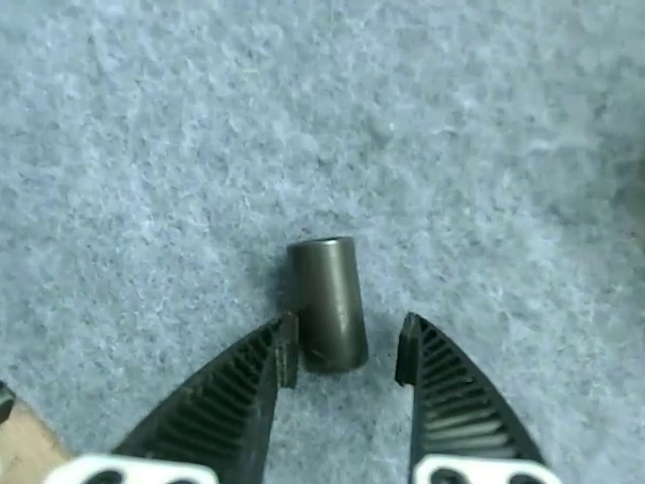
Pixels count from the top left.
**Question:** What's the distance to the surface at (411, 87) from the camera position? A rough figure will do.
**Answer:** approx. 5 inches

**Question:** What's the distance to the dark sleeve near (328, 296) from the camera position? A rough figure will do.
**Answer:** approx. 4 inches

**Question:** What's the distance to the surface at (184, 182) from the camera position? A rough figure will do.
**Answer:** approx. 5 inches

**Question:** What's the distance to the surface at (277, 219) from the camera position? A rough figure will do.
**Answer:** approx. 5 inches

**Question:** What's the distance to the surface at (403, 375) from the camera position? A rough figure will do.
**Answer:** approx. 5 inches

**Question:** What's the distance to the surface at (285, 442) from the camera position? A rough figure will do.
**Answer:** approx. 5 inches

